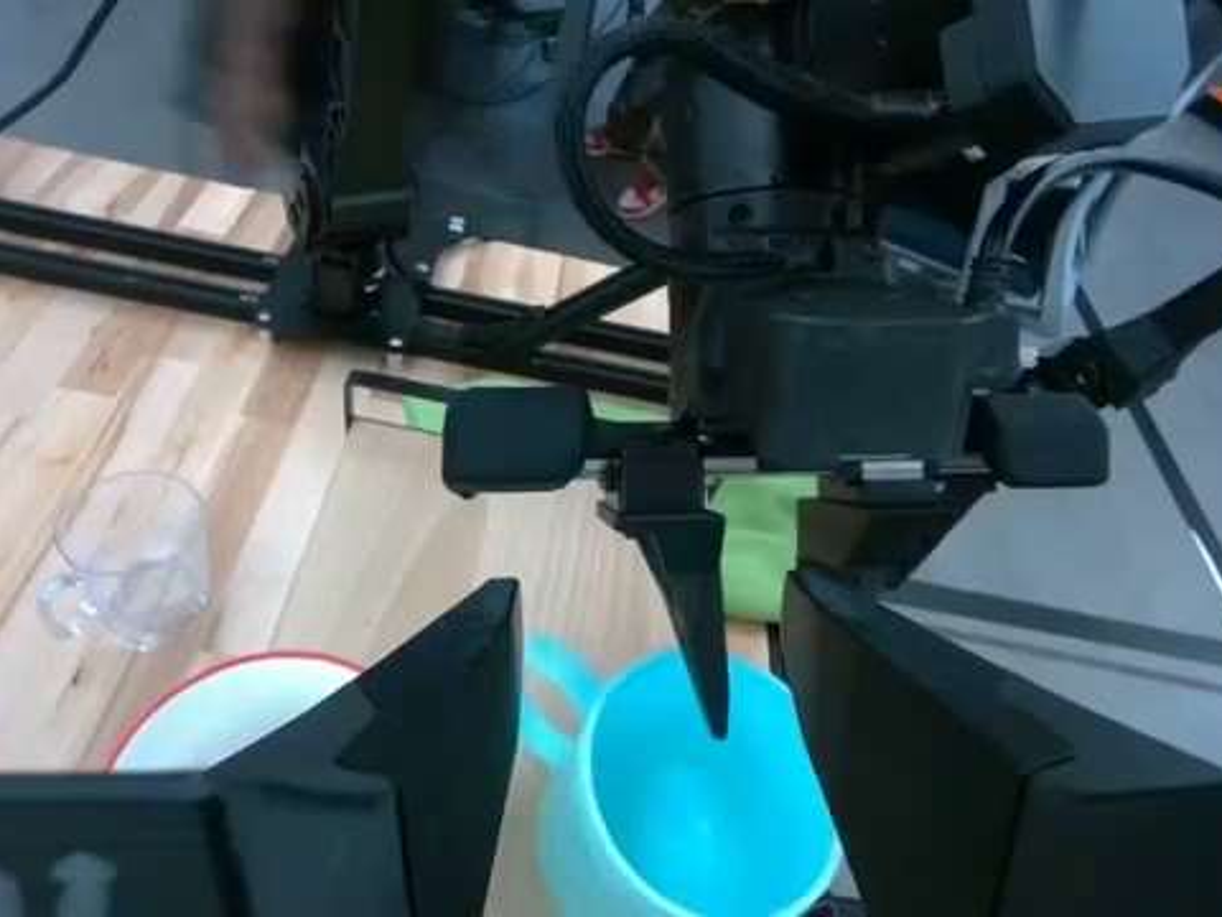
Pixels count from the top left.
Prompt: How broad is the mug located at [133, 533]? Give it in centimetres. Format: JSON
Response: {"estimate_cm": 9.1}

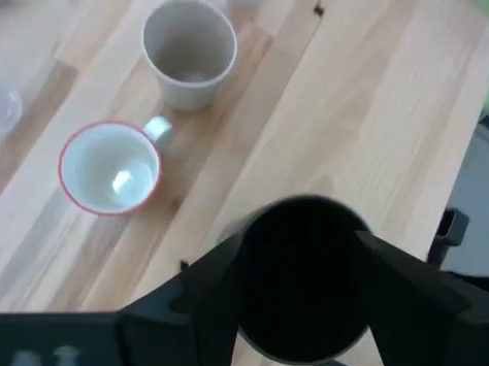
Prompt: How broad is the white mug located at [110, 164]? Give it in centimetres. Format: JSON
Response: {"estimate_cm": 8.5}

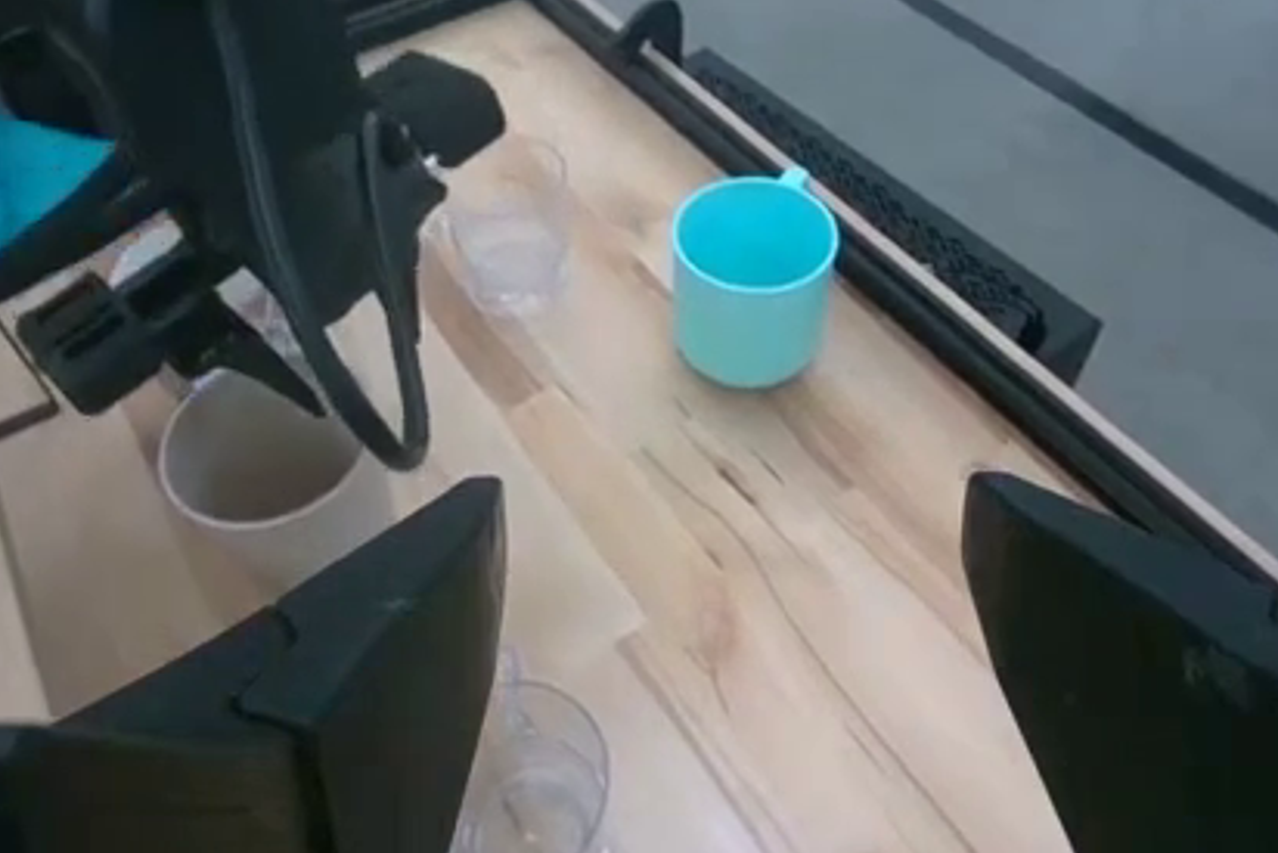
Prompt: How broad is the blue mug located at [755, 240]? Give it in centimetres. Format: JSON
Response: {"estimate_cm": 7.8}

